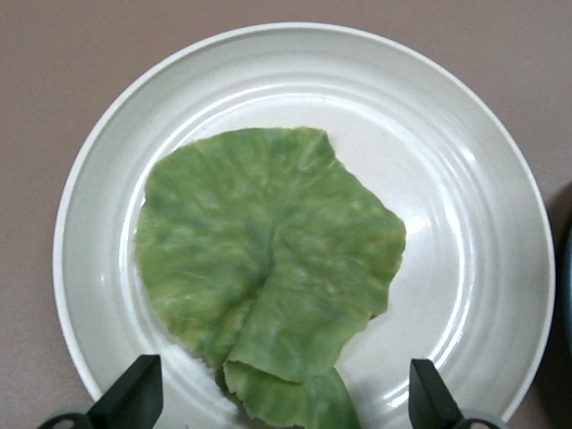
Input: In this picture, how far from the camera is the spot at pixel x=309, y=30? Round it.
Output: 19 centimeters.
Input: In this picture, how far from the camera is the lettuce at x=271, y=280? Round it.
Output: 16 centimeters.
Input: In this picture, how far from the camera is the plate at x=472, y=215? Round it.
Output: 19 centimeters.
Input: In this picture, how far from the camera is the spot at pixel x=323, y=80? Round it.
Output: 20 centimeters.
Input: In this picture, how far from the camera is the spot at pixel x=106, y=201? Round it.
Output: 17 centimeters.
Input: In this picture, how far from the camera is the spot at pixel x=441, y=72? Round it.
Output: 19 centimeters.
